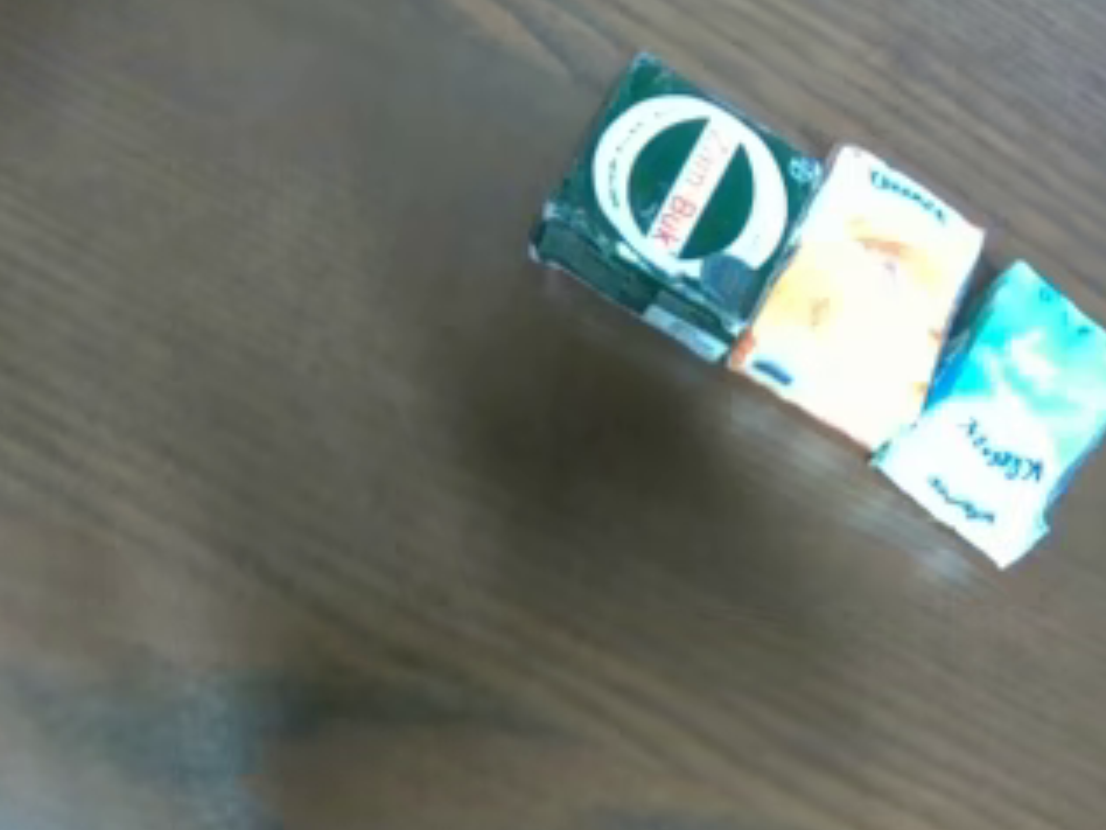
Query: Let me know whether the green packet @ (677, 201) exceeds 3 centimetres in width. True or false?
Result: true
